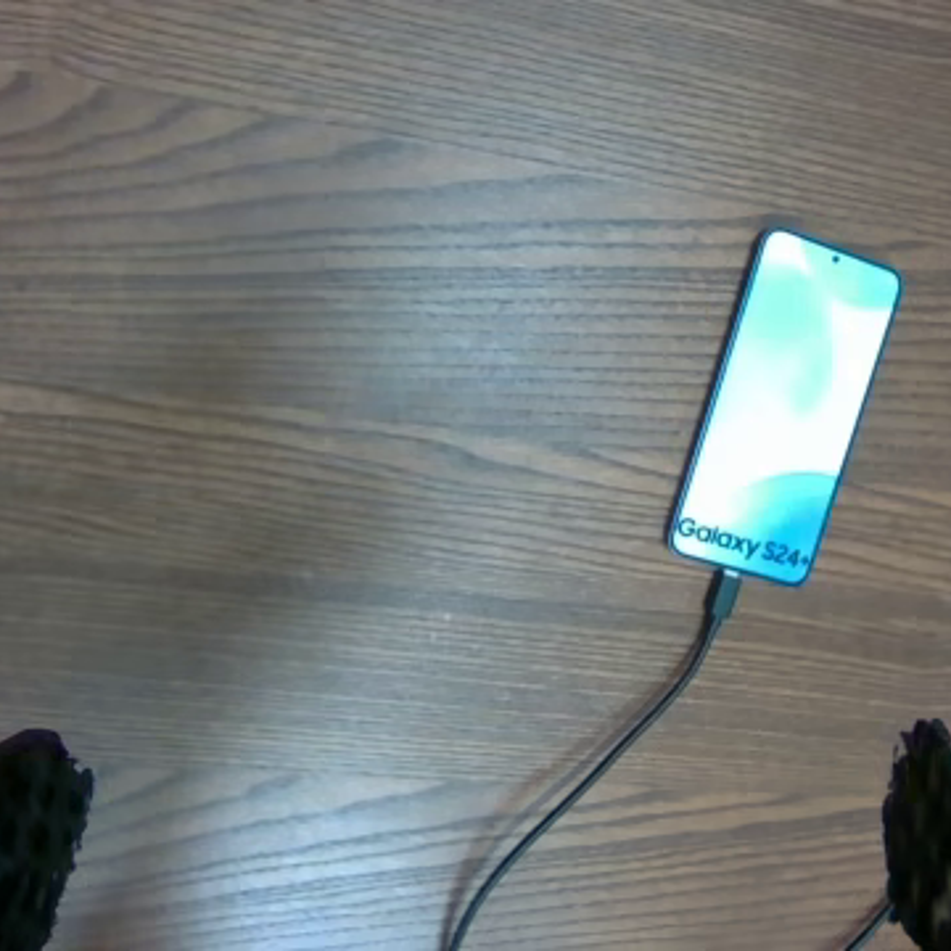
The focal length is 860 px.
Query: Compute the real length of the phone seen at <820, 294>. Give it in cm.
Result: Maybe 15.6 cm.
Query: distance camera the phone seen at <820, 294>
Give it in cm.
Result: That's 39.8 cm.
